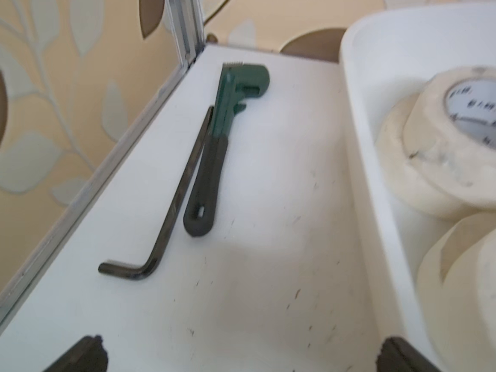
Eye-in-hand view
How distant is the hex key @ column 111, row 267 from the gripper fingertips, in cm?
17.2 cm
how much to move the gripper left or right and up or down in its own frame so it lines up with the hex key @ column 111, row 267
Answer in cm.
10.6 cm to the left; 6.9 cm down
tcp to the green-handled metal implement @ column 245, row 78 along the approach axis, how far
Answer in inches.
11.6 in
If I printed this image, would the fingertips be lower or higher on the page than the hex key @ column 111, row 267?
lower
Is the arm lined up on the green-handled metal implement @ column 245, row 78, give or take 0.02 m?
nope
